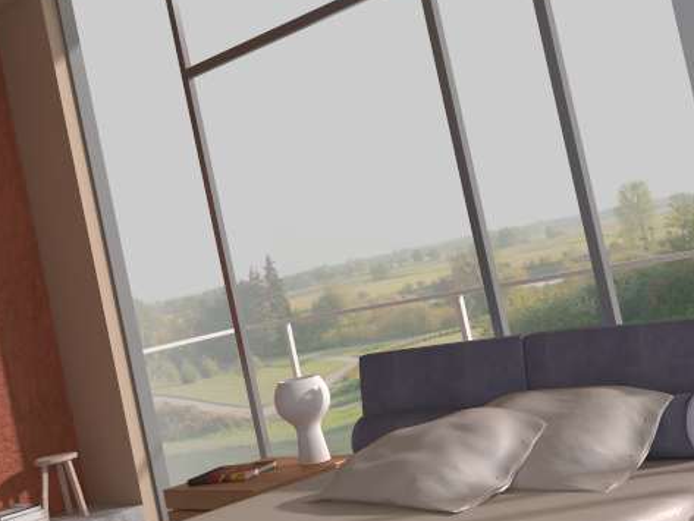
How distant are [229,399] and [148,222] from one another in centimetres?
359

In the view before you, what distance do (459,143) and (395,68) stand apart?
63.2 feet

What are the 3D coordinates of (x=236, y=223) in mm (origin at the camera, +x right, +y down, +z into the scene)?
(-2034, -678, 23951)

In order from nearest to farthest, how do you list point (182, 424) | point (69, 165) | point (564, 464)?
point (564, 464), point (69, 165), point (182, 424)

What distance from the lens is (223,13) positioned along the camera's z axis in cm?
2399

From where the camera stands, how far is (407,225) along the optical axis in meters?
24.1

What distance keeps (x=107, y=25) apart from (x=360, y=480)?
68.6 ft

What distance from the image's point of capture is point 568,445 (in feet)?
12.5

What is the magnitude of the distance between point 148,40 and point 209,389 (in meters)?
6.58

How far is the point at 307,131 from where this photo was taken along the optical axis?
24.0m

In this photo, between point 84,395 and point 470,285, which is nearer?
point 84,395

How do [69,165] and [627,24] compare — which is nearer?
[69,165]

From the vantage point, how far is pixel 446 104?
200 inches

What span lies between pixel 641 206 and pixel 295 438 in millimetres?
7616

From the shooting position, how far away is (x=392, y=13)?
2410 cm

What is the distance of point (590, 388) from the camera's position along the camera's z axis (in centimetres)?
402

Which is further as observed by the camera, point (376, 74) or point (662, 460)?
point (376, 74)

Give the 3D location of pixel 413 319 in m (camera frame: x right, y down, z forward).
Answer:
(1.20, 1.07, 24.06)

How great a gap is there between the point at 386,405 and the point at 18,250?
322 centimetres

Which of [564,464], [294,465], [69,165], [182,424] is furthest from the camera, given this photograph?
[182,424]

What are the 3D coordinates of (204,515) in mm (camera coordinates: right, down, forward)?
(-490, 877, 4483)

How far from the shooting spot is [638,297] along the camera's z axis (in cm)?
2420

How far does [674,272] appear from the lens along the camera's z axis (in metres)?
24.2
